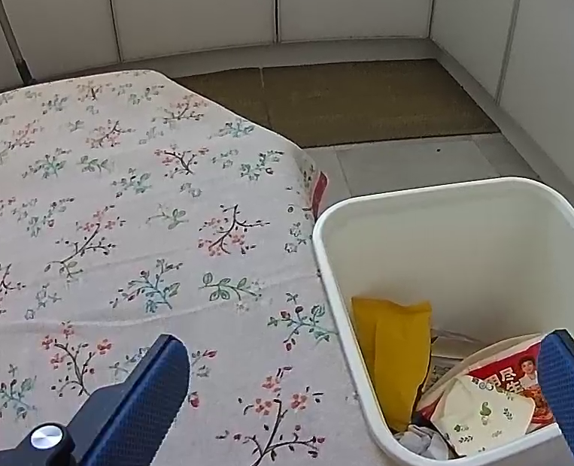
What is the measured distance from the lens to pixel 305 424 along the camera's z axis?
0.776ft

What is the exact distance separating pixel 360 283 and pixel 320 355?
0.140 m

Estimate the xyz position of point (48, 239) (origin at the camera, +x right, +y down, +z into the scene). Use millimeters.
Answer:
(-203, 7, 356)

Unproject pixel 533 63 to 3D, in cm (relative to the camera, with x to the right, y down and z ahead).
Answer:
(41.7, -29.4, 67.7)

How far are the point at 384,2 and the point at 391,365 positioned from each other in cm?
96.8

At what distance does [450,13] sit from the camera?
968 millimetres

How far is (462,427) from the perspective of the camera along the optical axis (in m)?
0.361

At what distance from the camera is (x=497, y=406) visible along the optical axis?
0.366 m

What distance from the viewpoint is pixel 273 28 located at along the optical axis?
106.9 centimetres

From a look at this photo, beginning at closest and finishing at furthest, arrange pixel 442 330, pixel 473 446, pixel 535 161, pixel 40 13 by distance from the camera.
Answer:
pixel 473 446, pixel 442 330, pixel 535 161, pixel 40 13

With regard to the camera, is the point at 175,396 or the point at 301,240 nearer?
the point at 175,396

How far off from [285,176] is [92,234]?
0.569 ft

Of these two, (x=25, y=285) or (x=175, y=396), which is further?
(x=25, y=285)

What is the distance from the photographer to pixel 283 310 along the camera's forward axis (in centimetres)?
29.3

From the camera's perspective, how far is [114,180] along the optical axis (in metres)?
0.411

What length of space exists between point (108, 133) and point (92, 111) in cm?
6.1

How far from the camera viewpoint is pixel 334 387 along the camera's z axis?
0.827 feet

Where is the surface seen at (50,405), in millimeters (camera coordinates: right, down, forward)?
(-152, 107, 249)

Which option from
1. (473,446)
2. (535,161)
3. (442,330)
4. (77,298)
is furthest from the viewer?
(535,161)

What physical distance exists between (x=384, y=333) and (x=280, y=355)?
0.151m

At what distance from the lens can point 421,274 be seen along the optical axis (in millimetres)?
409

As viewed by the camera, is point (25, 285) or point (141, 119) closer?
point (25, 285)
